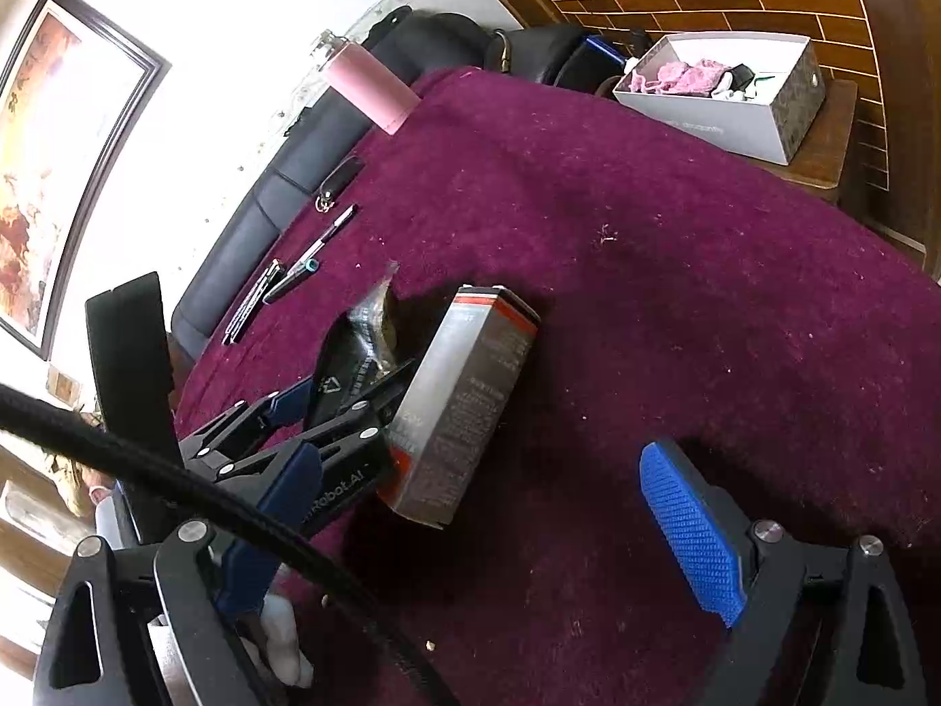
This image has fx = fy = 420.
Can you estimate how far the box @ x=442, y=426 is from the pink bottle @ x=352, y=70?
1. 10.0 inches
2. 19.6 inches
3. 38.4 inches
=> 2
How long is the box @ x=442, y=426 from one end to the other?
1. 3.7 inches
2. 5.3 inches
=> 1
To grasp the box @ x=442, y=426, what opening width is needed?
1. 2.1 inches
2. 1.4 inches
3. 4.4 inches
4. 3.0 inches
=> 2
